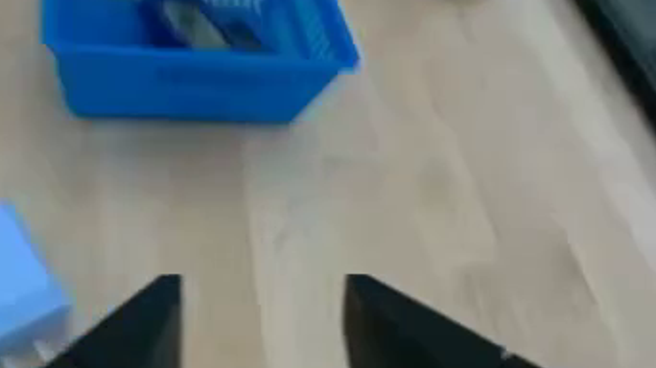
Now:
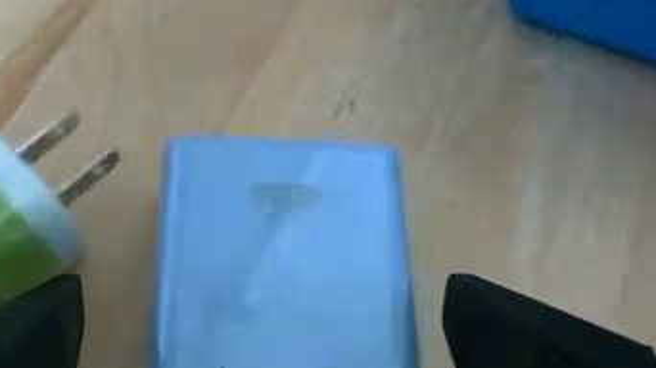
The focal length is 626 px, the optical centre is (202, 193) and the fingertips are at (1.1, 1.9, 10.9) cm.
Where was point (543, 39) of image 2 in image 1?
[97, 120]
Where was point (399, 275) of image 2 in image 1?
[35, 252]
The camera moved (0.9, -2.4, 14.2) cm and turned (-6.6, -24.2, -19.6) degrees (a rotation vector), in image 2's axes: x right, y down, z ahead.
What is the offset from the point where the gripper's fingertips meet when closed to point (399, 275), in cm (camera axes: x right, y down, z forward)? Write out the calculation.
In image 1: (35, 252)
Lens distortion: small
Without the rotation = (35, 252) rotated by (6.6, 24.2, 19.6) degrees = (302, 166)
Parallax in y = 166 - 275 = -109 px
Pixels from centre = 166 - 193 = -27 px
Depth = (focal length * move down - pixels from centre * move ahead) / parallax = (626 * (-2.4) - (-27) * 14.2) / (-109) = (-1502.4 - (-383.4)) / (-109) = -1119 / (-109) = 10.3 cm
Right of the camera = (x - centre x) * depth / focal length = (399 - 202) * 10.3 / 626 = 3.2 cm
Down from the camera = (y - centre y) * depth / focal length = (275 - 193) * 10.3 / 626 = 1.3 cm
Offset = (right, down, depth) - fingertips = (3.2, 1.3, 10.3) - (1.1, 1.9, 10.9) = (2.1, -0.6, -0.6) cm
Between the fingers? maybe
